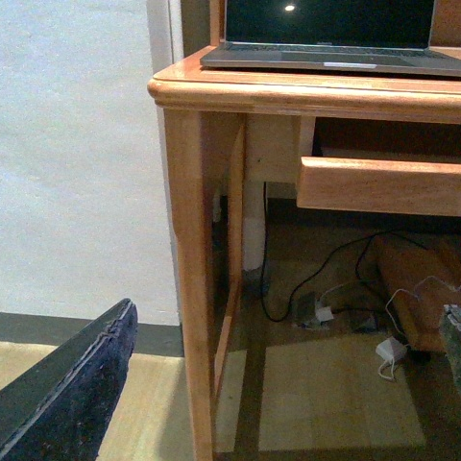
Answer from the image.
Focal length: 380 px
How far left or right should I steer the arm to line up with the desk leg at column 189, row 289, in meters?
Relative to the jaws, the side-to-side position of the desk leg at column 189, row 289 is 0.088m left.
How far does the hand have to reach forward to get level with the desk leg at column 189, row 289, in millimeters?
The gripper's remaining advance to be level with the desk leg at column 189, row 289 is 301mm.
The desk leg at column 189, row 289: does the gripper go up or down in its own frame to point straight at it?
In the gripper frame, pointing straight at the desk leg at column 189, row 289 requires the gripper to move down.
